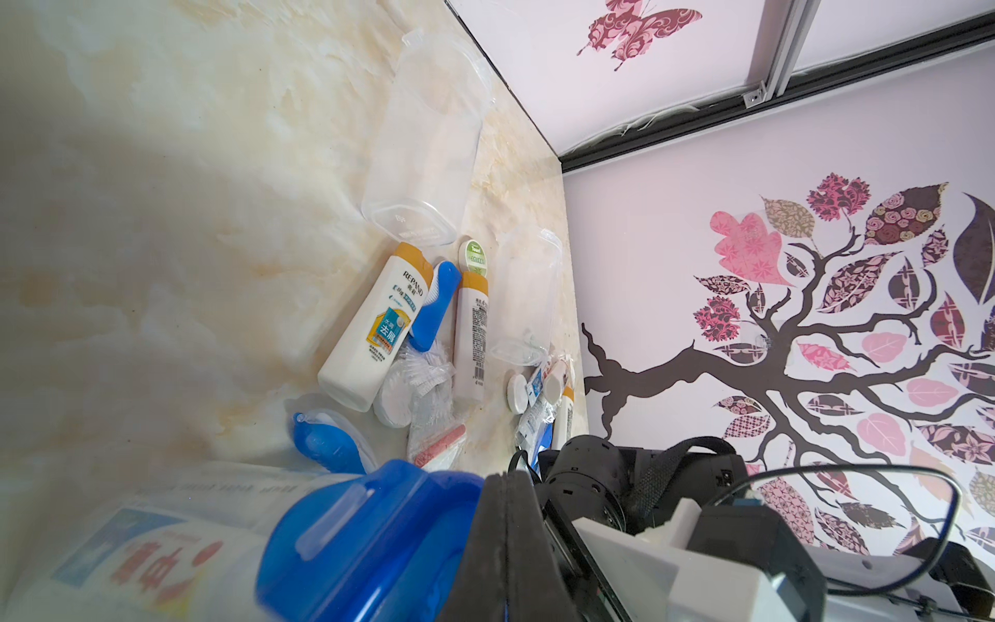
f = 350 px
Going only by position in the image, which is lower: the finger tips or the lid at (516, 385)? The finger tips.
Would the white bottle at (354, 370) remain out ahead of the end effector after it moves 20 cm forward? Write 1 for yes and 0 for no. 0
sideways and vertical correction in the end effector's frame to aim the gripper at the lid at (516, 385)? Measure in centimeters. Right: 1.9 cm, down: 19.8 cm.
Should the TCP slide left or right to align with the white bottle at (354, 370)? Left.
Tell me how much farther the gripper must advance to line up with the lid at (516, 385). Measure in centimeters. 27.9 cm.
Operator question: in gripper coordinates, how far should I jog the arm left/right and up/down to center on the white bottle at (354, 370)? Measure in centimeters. Left: 8.8 cm, down: 4.2 cm.
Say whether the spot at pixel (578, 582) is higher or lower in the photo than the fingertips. Lower.
